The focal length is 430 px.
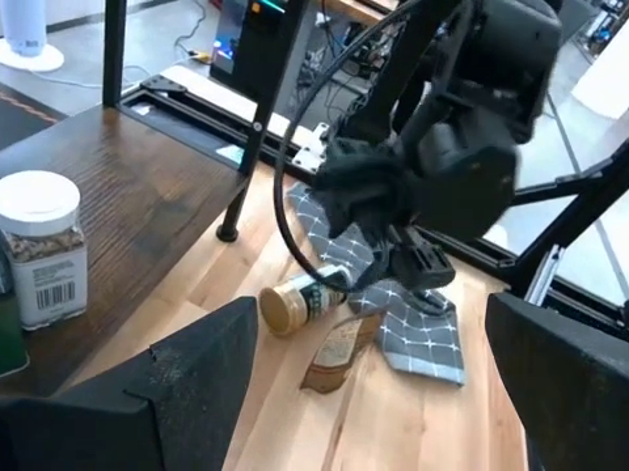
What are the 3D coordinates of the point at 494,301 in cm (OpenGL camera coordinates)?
(4.3, -1.6, -10.0)

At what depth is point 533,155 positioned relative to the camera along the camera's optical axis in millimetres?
3313

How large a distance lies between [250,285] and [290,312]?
97mm

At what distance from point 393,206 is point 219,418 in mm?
285

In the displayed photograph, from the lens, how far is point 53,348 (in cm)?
29.8

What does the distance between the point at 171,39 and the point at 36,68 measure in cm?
101.1

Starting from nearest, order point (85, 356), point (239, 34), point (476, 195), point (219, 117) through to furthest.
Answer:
1. point (476, 195)
2. point (85, 356)
3. point (219, 117)
4. point (239, 34)

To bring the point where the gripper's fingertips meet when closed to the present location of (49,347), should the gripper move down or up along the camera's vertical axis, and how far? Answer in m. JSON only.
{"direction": "down", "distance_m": 0.058}

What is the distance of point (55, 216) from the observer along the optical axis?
0.811 feet

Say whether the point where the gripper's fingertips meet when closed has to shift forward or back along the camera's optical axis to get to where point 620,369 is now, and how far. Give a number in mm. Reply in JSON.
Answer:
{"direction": "back", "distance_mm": 46}

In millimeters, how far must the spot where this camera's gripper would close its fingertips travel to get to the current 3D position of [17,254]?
233

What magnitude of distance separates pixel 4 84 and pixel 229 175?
204.8 cm

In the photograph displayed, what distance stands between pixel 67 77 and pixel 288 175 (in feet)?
6.499

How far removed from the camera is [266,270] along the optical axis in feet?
1.901

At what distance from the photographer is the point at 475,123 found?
274 millimetres

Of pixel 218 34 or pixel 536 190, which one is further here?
pixel 218 34

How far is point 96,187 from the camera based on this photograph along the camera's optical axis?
1.375 ft

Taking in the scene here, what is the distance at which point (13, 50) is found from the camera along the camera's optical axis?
2.141 metres

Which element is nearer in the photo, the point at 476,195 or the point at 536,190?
the point at 476,195

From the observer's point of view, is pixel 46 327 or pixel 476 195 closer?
pixel 476 195

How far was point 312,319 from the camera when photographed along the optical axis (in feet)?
1.780

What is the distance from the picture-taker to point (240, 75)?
2662 mm

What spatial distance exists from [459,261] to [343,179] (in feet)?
1.574

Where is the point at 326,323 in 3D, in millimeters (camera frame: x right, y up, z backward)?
(17, -114, -547)

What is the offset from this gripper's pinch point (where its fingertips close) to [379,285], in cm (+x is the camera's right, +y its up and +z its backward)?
(7.9, -5.2, -49.2)

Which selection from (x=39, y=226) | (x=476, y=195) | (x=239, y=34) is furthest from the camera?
(x=239, y=34)

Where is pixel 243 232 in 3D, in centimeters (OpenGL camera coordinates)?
(-10.2, 0.5, -61.6)
